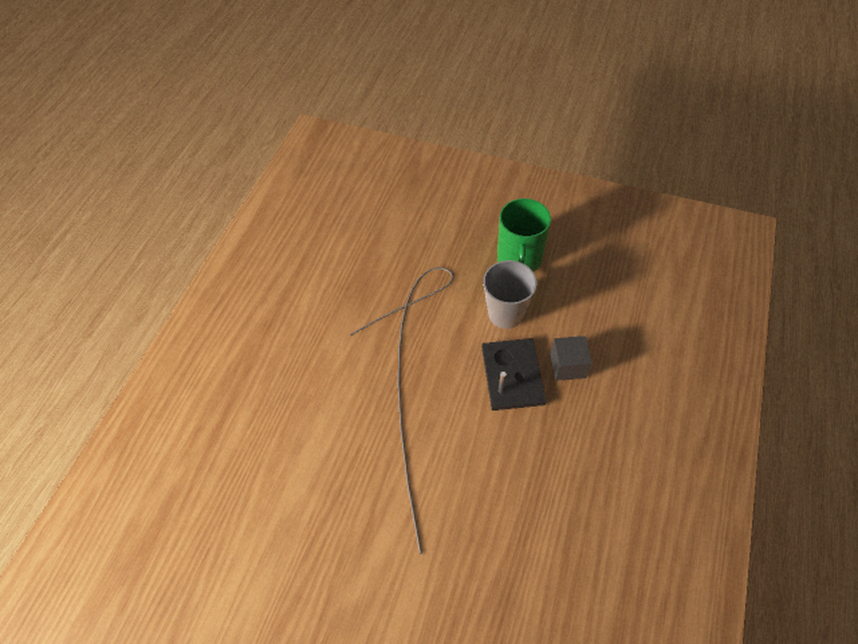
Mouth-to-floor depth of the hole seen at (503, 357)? about 0.6 cm
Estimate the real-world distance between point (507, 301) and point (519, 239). about 11.6 cm
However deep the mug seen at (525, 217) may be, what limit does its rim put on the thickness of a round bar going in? about 8.2 cm
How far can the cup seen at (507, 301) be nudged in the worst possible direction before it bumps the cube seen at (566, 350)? about 6.9 cm
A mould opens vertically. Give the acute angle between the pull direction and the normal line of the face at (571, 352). about 0 degrees
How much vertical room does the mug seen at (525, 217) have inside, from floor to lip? about 10.3 cm
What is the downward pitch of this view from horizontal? about 58 degrees
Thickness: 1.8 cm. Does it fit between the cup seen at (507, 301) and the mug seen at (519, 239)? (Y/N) N
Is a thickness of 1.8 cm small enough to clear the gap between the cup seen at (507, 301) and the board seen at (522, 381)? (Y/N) Y
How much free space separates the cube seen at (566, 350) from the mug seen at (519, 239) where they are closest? about 13.3 cm
